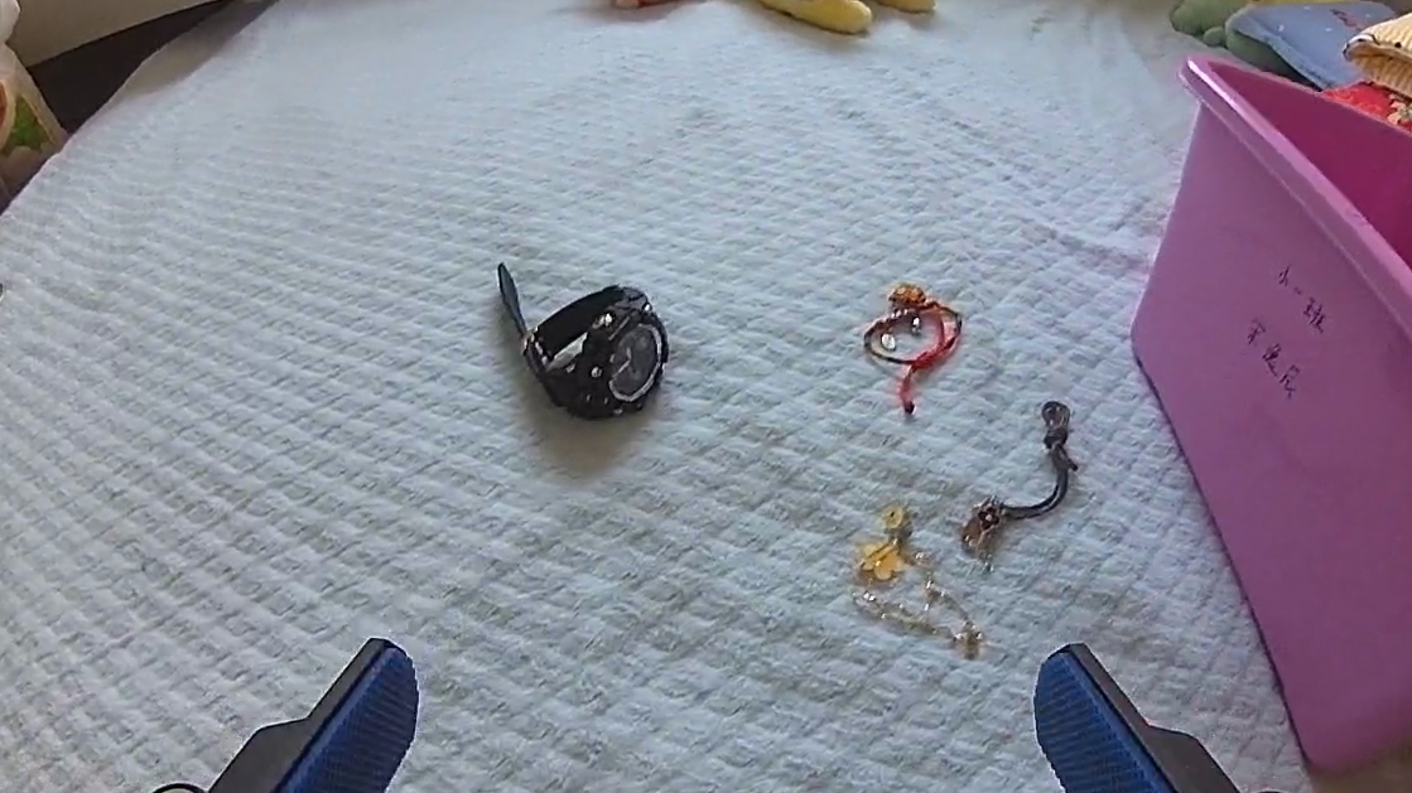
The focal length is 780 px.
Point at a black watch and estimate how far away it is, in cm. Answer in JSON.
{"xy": [600, 354], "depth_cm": 35.7}
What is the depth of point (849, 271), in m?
0.471
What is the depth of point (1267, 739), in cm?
27.1
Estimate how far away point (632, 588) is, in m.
0.318
